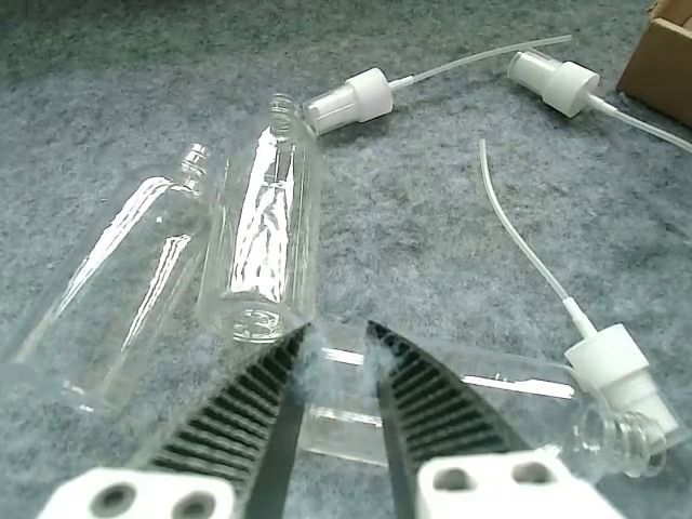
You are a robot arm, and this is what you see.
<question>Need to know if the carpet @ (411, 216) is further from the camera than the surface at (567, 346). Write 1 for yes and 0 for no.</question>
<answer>1</answer>
